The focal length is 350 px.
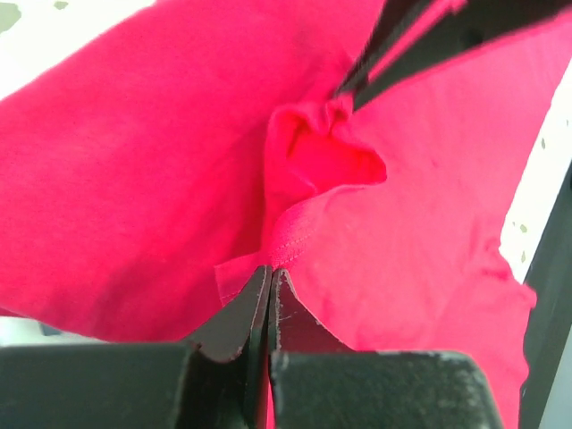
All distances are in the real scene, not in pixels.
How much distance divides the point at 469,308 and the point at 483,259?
0.161 feet

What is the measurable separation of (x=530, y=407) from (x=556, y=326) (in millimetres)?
98

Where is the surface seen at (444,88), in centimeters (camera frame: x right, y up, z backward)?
(13.6, 11.4, -30.7)

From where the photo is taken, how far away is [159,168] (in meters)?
0.176

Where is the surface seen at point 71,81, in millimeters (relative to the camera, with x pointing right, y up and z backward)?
(-99, 61, -155)

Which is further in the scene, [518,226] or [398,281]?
[518,226]

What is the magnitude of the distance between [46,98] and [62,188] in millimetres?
39

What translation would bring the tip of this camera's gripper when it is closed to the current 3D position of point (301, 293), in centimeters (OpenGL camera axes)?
(1.4, -2.4, -7.5)

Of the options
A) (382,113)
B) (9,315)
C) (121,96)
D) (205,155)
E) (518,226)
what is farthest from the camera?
(518,226)

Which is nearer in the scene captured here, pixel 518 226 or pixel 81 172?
pixel 81 172

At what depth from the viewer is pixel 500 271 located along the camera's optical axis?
342 mm

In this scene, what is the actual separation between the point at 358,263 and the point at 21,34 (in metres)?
0.224

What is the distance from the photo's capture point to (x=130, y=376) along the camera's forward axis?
0.104 feet

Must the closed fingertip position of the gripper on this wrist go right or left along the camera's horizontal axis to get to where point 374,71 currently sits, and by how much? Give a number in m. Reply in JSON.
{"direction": "right", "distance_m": 0.047}

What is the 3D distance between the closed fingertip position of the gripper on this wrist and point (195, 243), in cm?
5.8

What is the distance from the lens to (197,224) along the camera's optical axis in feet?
0.611

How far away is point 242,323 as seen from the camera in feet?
0.286

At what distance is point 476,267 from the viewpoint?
32.3 centimetres

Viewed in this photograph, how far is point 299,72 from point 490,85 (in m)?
0.234

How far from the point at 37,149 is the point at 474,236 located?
0.333 meters

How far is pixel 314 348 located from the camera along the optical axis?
0.237 ft

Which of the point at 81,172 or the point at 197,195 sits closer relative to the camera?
the point at 81,172

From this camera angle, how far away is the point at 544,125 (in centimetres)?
40.6

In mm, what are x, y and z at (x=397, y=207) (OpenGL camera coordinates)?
(82, 7, -272)

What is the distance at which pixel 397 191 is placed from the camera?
27.2 cm

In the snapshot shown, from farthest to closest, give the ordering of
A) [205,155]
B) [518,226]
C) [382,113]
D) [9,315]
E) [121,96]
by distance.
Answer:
[518,226] → [382,113] → [205,155] → [121,96] → [9,315]

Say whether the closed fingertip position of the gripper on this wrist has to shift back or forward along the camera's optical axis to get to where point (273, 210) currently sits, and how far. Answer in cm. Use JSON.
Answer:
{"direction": "forward", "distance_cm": 3.8}
